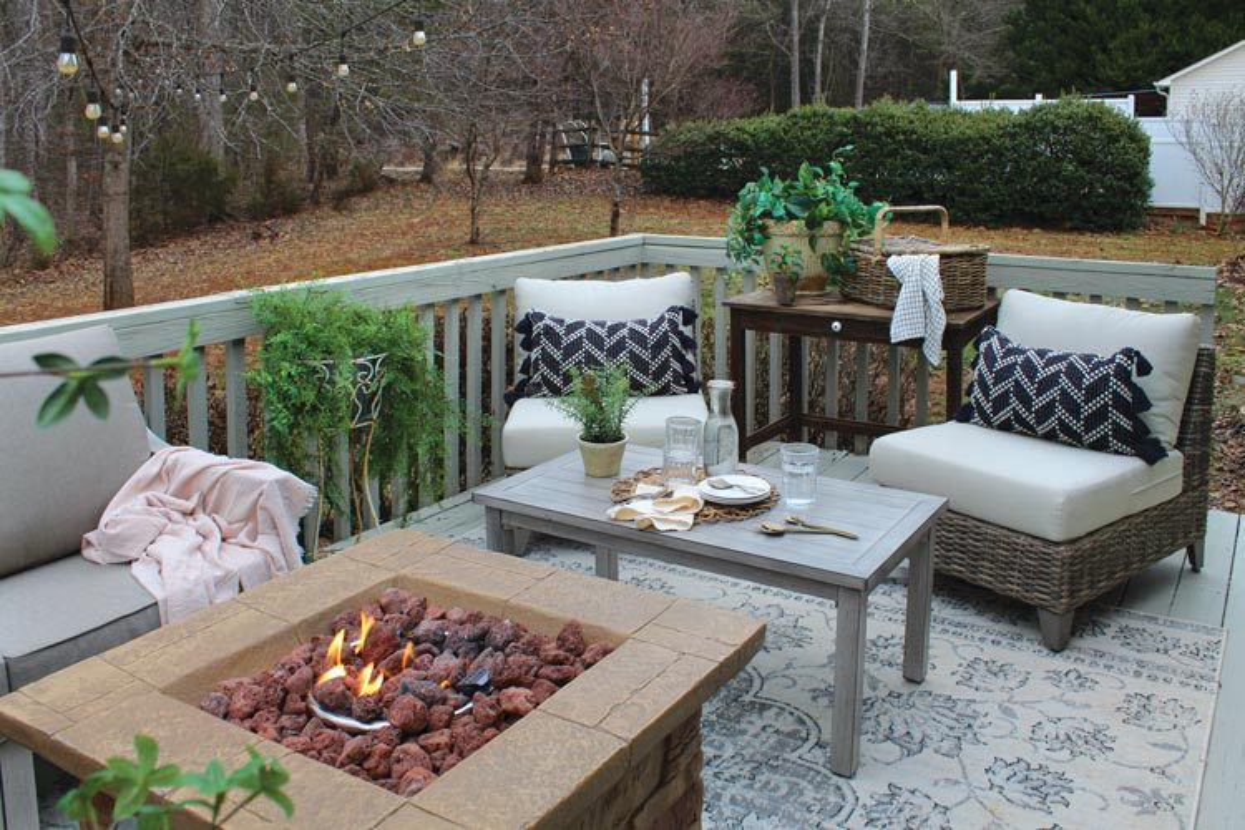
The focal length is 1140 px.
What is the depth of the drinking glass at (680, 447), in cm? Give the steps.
Edges: (683, 416), (681, 485)
True span across the line of sight: about 17.7 cm
Span in the image = sqrt((683 - 681)^2 + (485 - 416)^2) = 69 px
Depth = focal length * true span / span in the image = 1140 * 17.7 / 69 = 292.4 cm
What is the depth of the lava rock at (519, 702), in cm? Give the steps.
Edges: (499, 701), (536, 701)
True span across the line of sight: about 6.0 cm
Span in the image = 536 - 499 = 37 px
Depth = focal length * true span / span in the image = 1140 * 6.0 / 37 = 184.9 cm
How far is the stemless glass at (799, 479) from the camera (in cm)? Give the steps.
Edges: (799, 442), (799, 509)
True span across the line of sight: about 16.5 cm
Span in the image = 509 - 442 = 67 px
Depth = focal length * true span / span in the image = 1140 * 16.5 / 67 = 280.7 cm
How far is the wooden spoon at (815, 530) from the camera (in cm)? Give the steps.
Edges: (758, 531), (858, 535)
True span across the line of sight: about 22.9 cm
Span in the image = sqrt((858 - 758)^2 + (535 - 531)^2) = 100 px
Depth = focal length * true span / span in the image = 1140 * 22.9 / 100 = 261.1 cm
